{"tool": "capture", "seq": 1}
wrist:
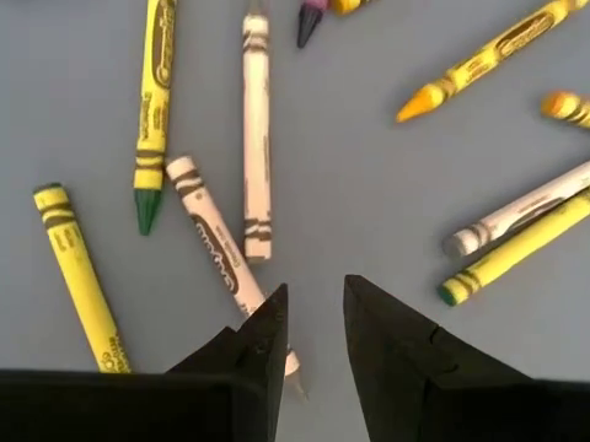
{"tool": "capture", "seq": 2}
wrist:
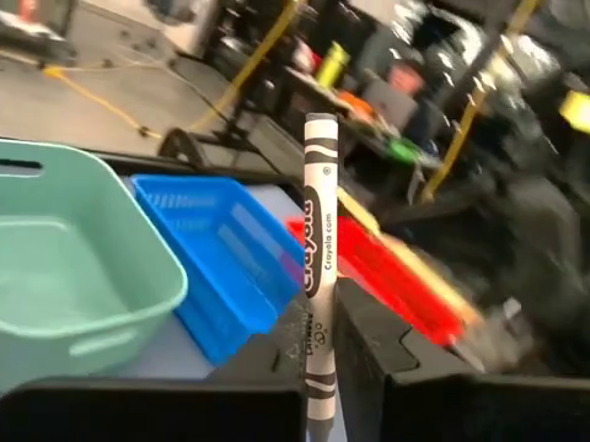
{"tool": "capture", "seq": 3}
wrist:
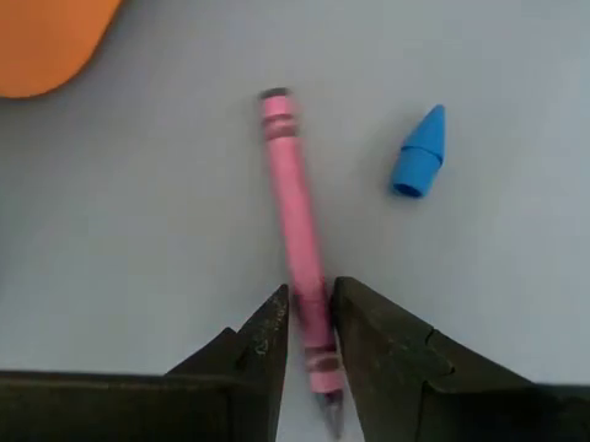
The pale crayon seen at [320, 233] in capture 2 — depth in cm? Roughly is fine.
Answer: 10 centimetres
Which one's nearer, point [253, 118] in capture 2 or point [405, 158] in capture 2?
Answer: point [405, 158] in capture 2
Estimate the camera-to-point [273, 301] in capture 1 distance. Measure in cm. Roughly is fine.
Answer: 9 centimetres
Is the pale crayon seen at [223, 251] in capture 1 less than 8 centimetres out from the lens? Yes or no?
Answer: no
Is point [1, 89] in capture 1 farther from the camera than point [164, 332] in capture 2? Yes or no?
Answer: no
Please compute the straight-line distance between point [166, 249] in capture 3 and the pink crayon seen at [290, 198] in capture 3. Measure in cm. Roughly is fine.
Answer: 4 centimetres
